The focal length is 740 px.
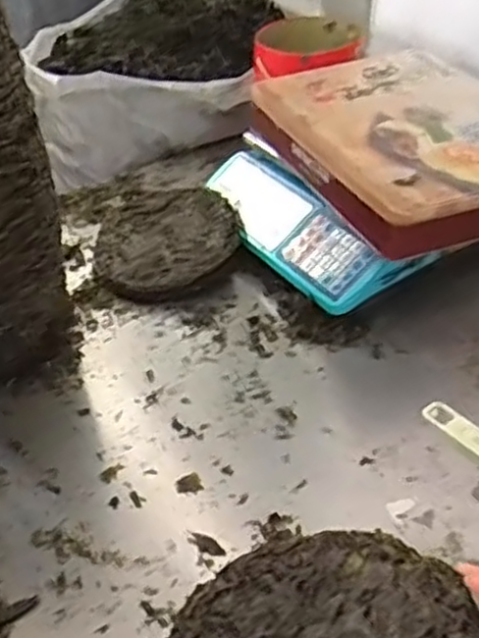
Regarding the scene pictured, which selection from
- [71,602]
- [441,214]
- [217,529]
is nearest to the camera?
[71,602]

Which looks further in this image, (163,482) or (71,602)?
(163,482)

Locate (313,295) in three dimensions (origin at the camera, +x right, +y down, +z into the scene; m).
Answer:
(0.087, -0.027, 0.948)

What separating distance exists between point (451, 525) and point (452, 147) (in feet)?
1.564

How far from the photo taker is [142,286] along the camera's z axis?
39.03 inches

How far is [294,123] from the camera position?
3.304 ft

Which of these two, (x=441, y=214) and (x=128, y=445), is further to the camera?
(x=441, y=214)

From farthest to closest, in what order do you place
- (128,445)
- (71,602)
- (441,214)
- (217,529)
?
(441,214) → (128,445) → (217,529) → (71,602)

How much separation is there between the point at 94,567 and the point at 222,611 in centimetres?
21.7

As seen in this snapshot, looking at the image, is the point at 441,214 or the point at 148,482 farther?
the point at 441,214

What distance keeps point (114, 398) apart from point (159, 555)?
0.218 metres

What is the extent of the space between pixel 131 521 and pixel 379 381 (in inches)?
13.34

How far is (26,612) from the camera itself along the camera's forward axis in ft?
2.002

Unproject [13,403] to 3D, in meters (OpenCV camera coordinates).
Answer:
(-0.264, 0.099, 0.830)

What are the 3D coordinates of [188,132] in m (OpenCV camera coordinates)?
(-0.097, -0.334, 1.359)

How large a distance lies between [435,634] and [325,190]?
2.087ft

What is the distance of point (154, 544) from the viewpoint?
672 mm

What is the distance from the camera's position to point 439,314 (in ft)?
3.136

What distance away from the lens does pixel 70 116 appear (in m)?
1.271

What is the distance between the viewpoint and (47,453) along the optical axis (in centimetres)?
76.7

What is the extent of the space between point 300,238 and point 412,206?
0.695 feet

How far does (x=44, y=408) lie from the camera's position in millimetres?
834

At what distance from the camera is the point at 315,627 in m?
0.449
